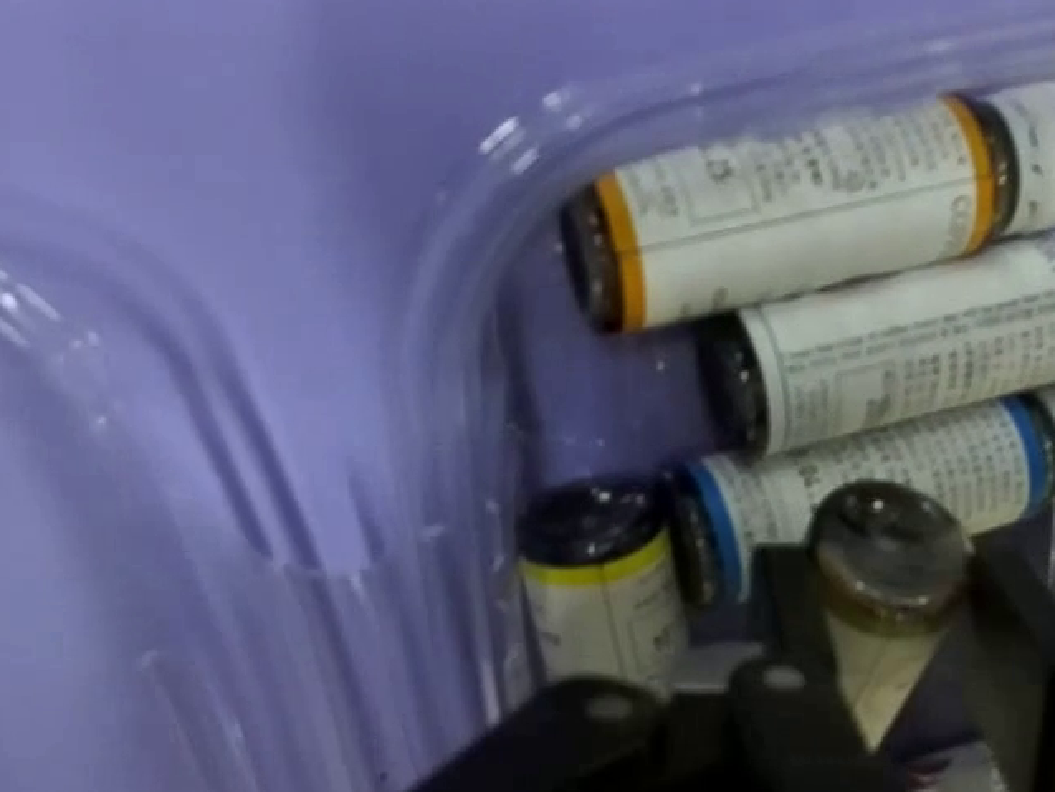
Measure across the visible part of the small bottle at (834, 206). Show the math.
Physical size ≈ 2.2 cm
Opposite edges: (816, 126), (852, 279)
Apparent size = √((852 - 816)² + (279 - 126)²) = 157 px
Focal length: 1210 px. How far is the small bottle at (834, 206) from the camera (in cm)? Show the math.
Depth = focal length · physical size / apparent size = 1210 · 2.2 / 157 = 17.0 cm
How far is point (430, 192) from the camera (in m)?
0.177
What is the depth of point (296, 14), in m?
0.162
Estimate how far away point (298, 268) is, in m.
0.176
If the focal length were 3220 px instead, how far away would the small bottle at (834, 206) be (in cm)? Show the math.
Depth = focal length · physical size / apparent size = 3220 · 2.2 / 157 = 45.1 cm
